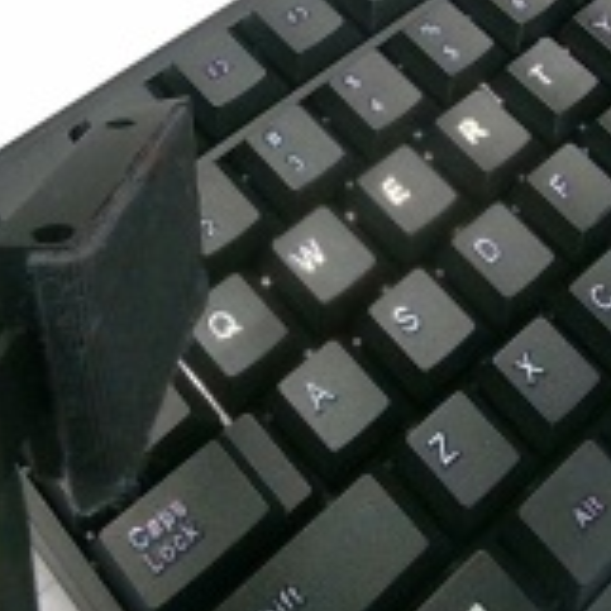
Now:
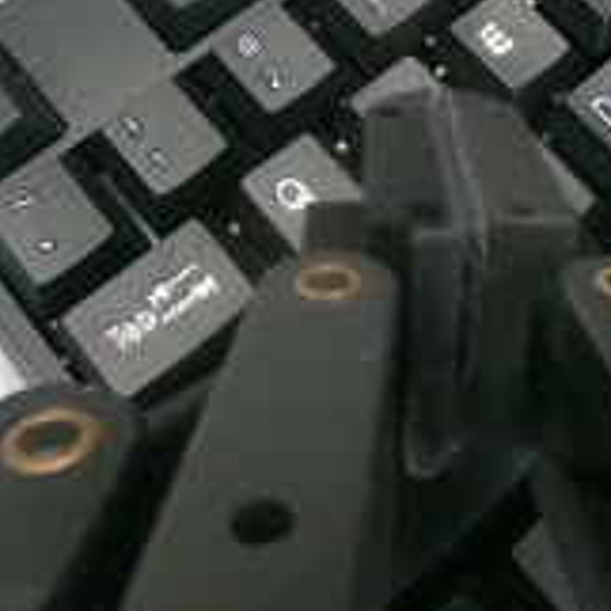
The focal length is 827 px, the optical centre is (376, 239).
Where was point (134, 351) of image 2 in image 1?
hidden
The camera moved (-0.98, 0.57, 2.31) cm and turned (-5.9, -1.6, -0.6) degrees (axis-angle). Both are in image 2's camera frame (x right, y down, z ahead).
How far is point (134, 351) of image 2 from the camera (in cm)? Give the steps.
In image 1: hidden, so can't triangulate
Depth ~ 10.2 cm
